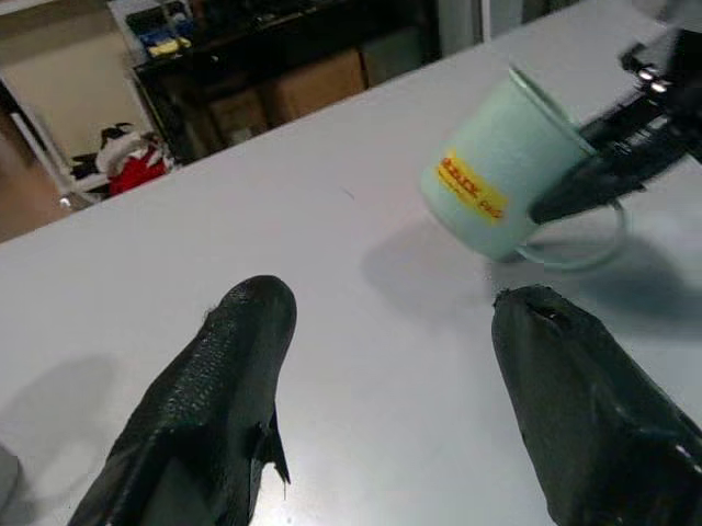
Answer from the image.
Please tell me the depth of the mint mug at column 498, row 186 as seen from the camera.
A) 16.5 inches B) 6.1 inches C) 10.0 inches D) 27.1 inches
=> C
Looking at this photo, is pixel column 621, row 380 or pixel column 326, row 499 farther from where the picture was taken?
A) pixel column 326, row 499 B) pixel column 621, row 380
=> A
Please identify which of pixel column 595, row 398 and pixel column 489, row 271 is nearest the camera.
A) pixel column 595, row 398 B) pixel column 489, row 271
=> A
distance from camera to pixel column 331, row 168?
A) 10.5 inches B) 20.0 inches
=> B
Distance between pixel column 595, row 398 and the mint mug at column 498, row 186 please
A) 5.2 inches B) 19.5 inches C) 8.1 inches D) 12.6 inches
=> C
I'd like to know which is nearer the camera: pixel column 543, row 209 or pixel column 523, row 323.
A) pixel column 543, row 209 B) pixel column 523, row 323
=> B
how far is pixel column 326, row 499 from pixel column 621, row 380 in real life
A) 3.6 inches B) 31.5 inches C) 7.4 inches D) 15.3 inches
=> C
